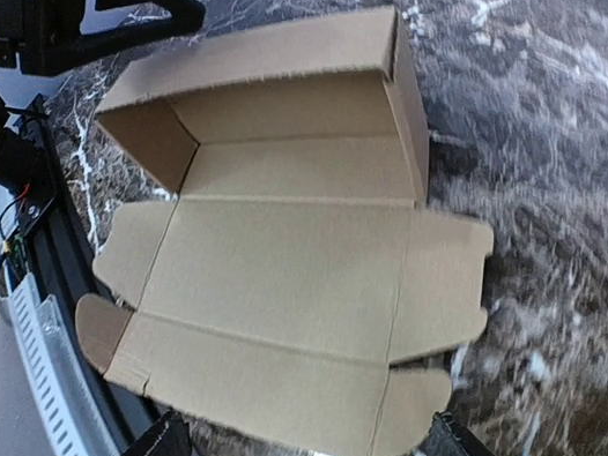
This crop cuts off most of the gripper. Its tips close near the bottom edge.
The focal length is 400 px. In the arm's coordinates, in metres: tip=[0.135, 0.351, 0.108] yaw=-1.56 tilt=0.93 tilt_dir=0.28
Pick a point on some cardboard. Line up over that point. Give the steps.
Cardboard: at (294, 274)
Going straight down, the gripper lands at: (377, 419)
Gap right in the picture ≈ -0.044 m
Gap up in the picture ≈ 0.082 m
Picture right, in the arm's axes = (cos(yaw), sin(yaw)) = (cos(-1.56), sin(-1.56)) = (0.011, -1.000)
Picture up, in the arm's axes = (-sin(yaw), cos(yaw)) = (1.000, 0.011)
Move = gap right * picture right + gap up * picture up = -0.044 * (0.011, -1.000) + 0.082 * (1.000, 0.011) = (0.082, 0.045) m
Goal = tip + move = (0.135, 0.351) + (0.082, 0.045) = (0.217, 0.396) m
Distance to move = sqrt(0.082^2 + 0.045^2) = 0.094 m
Lined up already (within 0.02 m)? 0.094 >= 0.02, so no
